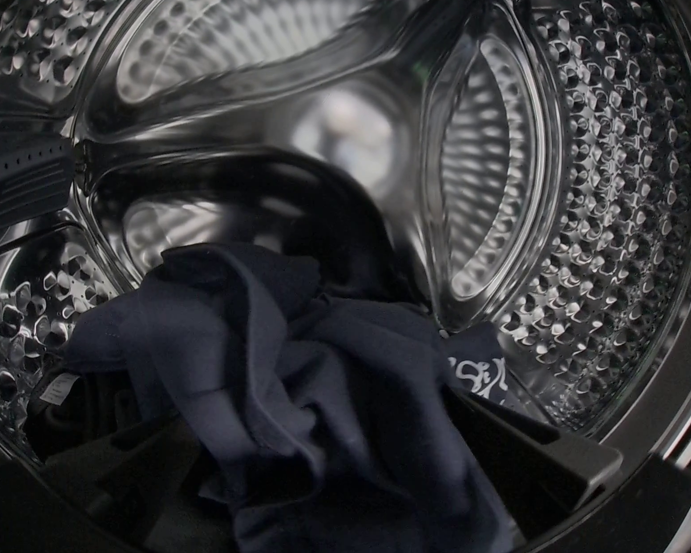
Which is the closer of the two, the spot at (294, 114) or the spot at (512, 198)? spot at (294, 114)
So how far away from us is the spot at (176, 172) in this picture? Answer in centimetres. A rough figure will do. 14
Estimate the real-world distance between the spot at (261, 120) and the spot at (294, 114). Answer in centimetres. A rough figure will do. 2
